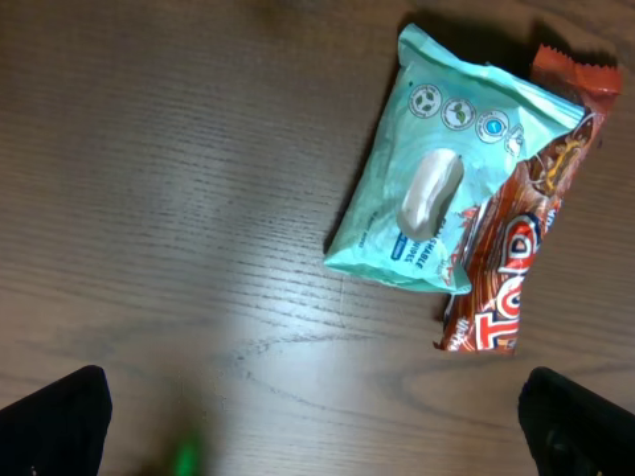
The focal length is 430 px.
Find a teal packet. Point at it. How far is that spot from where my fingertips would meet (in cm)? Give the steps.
Where the fingertips would meet: pixel (309, 391), depth ≈ 9.5 cm
Teal packet: pixel (471, 119), depth ≈ 17.9 cm
Forward = object depth − fingertip depth = 17.9 − 9.5 = 8.4 cm
Right of the fingertips ≈ 6.7 cm
Down from the fingertips ≈ -8.4 cm
Distance = √(forward² + right² + down²) = √(8.4² + 6.7² + (-8.4)²) = 13.6 cm
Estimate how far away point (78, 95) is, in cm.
20.5
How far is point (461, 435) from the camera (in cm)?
33.2
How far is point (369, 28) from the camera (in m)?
0.20
